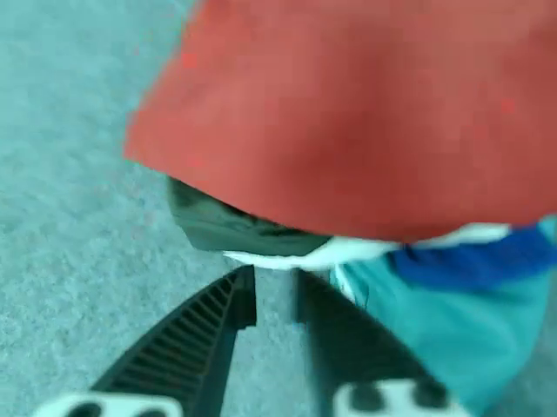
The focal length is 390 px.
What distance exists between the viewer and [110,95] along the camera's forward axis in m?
0.303

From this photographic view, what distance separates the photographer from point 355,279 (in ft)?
0.779

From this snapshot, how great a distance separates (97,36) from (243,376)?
281mm

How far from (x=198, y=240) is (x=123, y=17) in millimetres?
197

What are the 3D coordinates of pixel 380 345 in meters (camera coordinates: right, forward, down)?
(0.025, 0.093, 0.032)

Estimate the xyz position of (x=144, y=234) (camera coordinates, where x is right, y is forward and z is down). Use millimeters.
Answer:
(-95, 282, 19)

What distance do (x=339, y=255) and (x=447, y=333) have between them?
0.241 feet

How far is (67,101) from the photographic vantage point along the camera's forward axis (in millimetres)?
310

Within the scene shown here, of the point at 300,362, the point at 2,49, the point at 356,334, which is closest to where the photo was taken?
the point at 356,334

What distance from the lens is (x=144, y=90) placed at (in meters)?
0.298

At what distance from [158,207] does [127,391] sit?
0.213 m

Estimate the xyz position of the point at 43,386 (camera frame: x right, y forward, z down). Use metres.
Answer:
(-0.170, 0.286, 0.129)

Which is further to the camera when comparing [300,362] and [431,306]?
[300,362]

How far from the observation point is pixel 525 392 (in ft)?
0.739

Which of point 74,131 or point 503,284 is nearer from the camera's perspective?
point 503,284

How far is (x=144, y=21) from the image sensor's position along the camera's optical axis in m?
0.307

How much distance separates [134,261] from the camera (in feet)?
0.921

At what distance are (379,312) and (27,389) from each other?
261mm

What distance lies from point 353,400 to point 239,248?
6.54 inches

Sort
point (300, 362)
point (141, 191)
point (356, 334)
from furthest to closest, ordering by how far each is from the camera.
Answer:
point (141, 191) → point (300, 362) → point (356, 334)

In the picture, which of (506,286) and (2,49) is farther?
(2,49)

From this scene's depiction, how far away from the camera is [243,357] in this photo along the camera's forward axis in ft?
0.851

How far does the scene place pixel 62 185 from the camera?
29.9 cm
